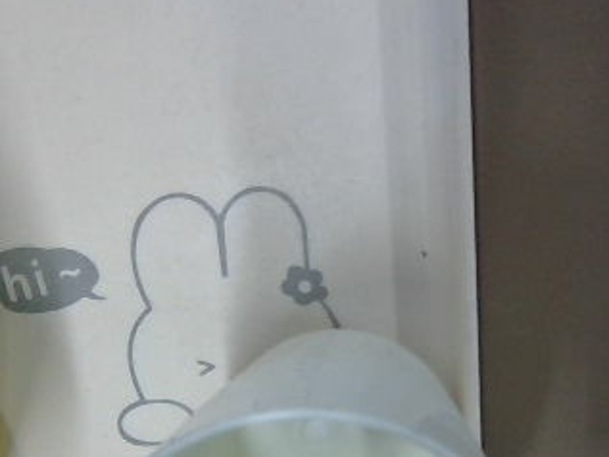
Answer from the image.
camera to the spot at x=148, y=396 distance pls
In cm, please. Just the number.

22.3

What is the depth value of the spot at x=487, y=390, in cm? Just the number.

21.5

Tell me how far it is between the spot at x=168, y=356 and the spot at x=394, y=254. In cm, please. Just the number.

6.1

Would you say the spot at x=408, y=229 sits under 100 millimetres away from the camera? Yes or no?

No.

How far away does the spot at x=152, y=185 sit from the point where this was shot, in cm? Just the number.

21.4

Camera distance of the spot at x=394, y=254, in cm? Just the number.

21.0

